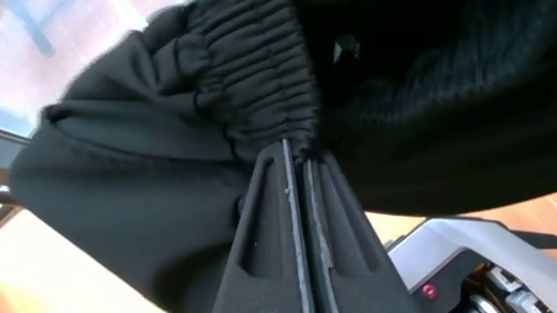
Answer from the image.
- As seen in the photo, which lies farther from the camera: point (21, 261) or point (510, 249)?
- Point (21, 261)
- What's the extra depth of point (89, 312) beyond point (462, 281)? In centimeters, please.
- 25.3 centimetres
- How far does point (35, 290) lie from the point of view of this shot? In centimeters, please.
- 131.6 centimetres
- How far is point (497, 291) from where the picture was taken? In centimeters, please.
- 100.9 centimetres
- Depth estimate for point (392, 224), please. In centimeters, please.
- 116.9 centimetres
